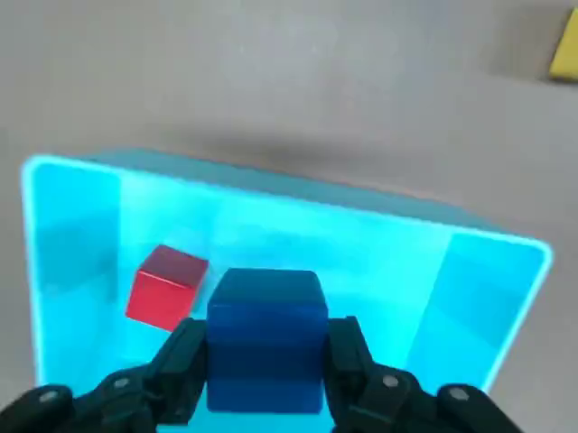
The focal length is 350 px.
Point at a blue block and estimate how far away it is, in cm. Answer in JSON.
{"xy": [267, 338], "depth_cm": 12.4}
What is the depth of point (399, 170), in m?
0.301
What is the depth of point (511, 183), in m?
0.307
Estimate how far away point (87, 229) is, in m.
0.261
